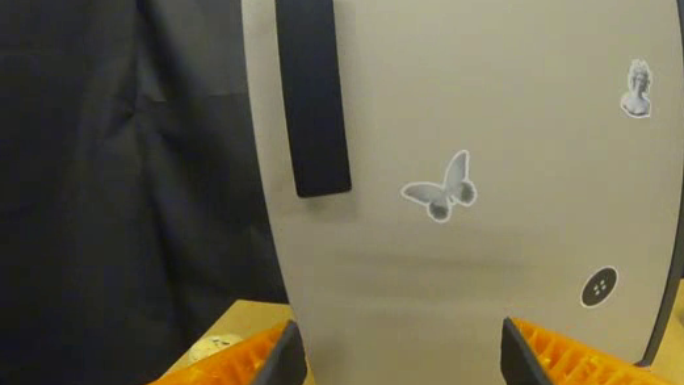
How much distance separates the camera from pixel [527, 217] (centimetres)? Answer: roughly 25.9 centimetres
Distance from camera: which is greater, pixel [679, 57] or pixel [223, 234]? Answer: pixel [223, 234]
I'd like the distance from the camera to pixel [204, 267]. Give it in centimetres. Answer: roughly 105.3 centimetres
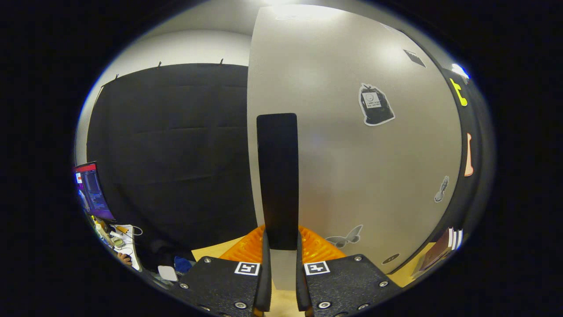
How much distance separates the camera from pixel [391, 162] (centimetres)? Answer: roughly 13.7 centimetres
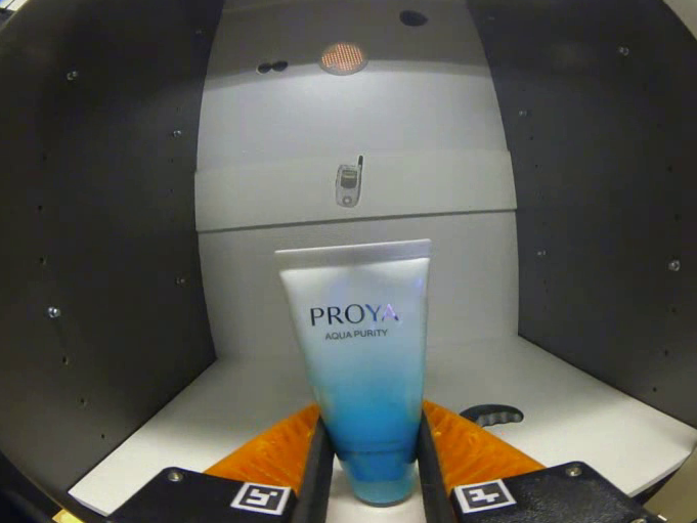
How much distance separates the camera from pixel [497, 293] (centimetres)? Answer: roughly 32.3 centimetres
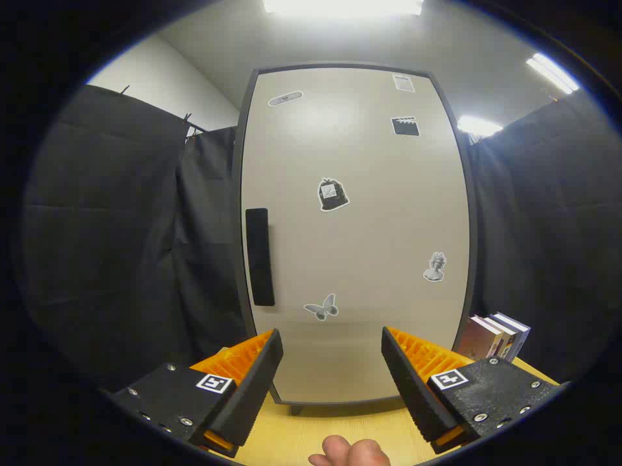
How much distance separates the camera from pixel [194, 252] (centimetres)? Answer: roughly 100.9 centimetres
